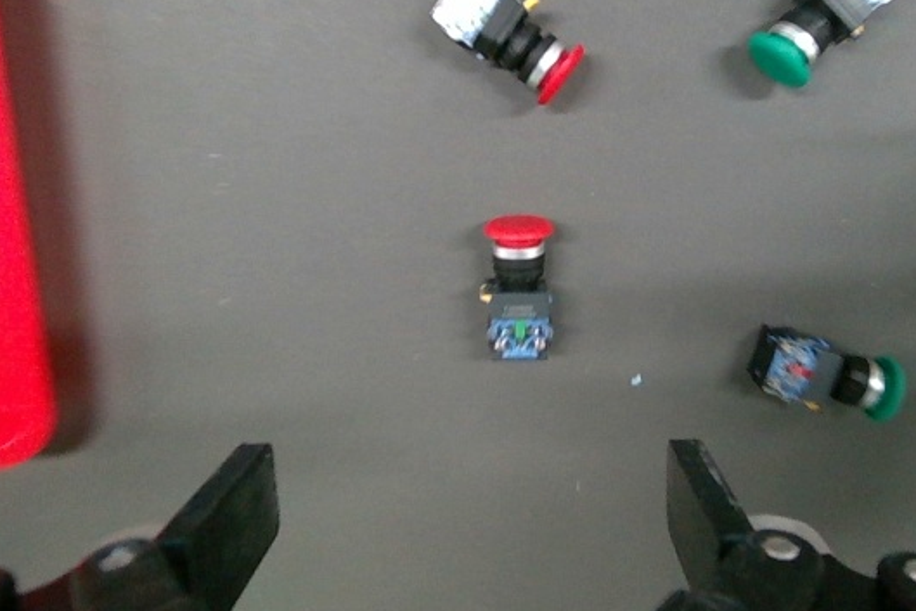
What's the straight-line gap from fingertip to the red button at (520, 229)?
It's 21.8 cm.

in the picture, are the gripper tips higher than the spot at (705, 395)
No.

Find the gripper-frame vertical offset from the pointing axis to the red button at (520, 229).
Go 4.5 cm up.

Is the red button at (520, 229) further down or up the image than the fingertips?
The red button at (520, 229) is further up in the image.

